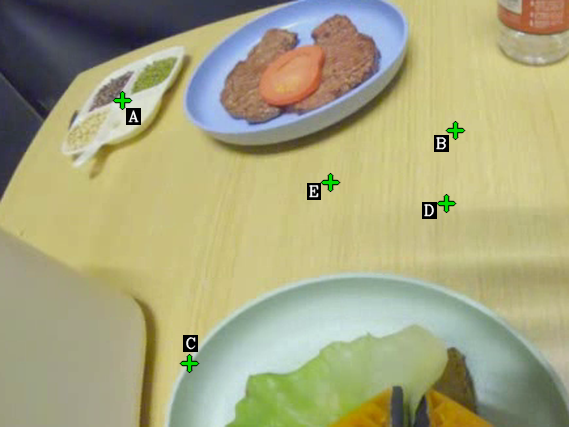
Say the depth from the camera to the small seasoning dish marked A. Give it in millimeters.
around 452 mm
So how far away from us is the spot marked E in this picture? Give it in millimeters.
around 286 mm
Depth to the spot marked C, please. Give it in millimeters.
around 214 mm
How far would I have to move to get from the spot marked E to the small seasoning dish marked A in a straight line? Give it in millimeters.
around 309 mm
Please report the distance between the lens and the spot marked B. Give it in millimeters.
around 267 mm
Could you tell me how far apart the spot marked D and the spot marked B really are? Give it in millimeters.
around 70 mm
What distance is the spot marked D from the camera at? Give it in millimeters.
around 237 mm
